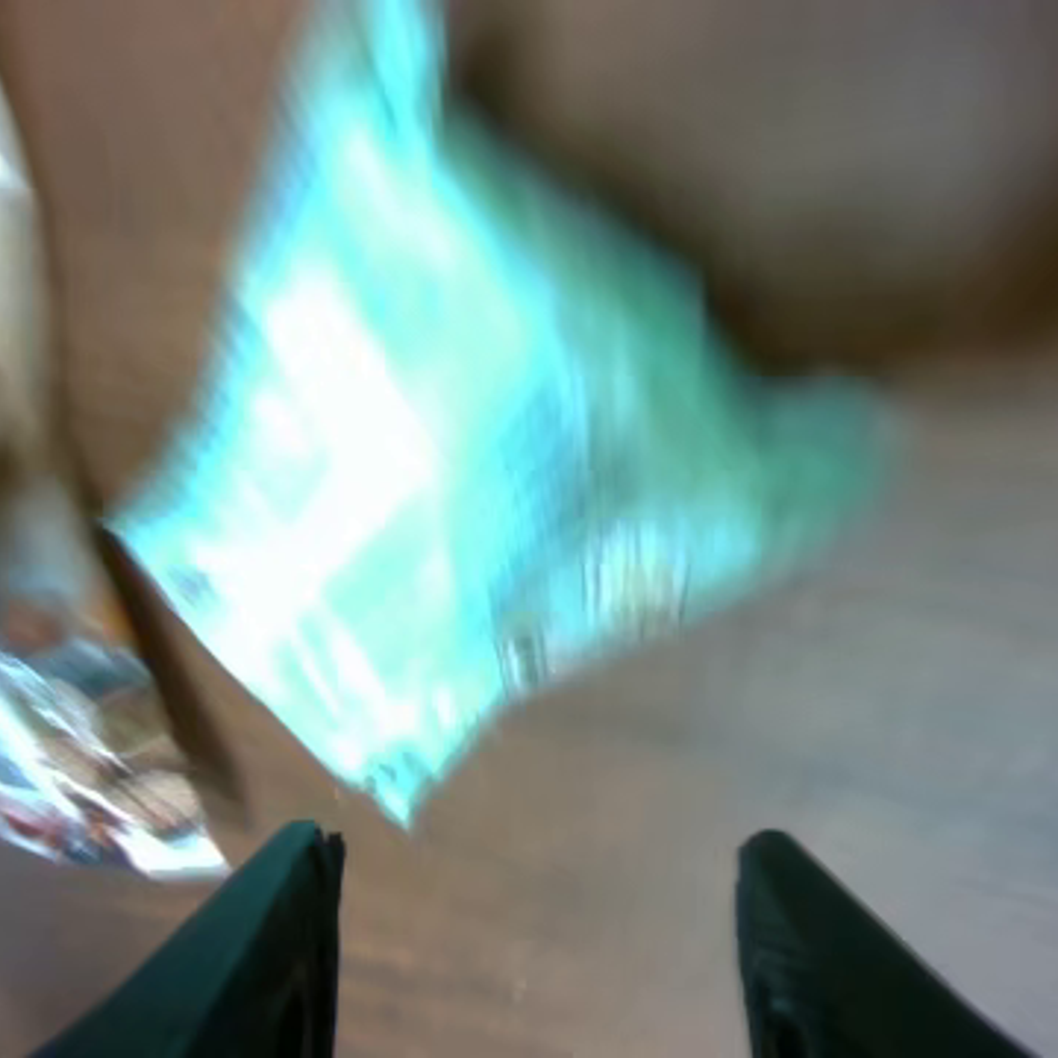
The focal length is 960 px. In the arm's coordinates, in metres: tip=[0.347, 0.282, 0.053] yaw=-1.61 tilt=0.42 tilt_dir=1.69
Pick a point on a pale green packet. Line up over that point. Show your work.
Pale green packet: pixel (486, 474)
Spot straight below the gripper: (727, 586)
Offset right in the picture ~ -0.026 m
Offset up in the picture ~ 0.024 m
Picture right, in the arm's axes = (cos(yaw), sin(yaw)) = (cos(-1.61), sin(-1.61)) = (-0.039, -0.999)
Picture up, in the arm's axes = (-sin(yaw), cos(yaw)) = (0.999, -0.039)
Move = offset right * picture right + offset up * picture up = -0.026 * (-0.039, -0.999) + 0.024 * (0.999, -0.039) = (0.025, 0.025) m
Target = tip + move = (0.347, 0.282) + (0.025, 0.025) = (0.372, 0.307) m
Distance to move = sqrt(0.025**2 + 0.025**2) = 0.035 m
Lined up before moving (within 0.02 m)? 0.035 >= 0.02, so no
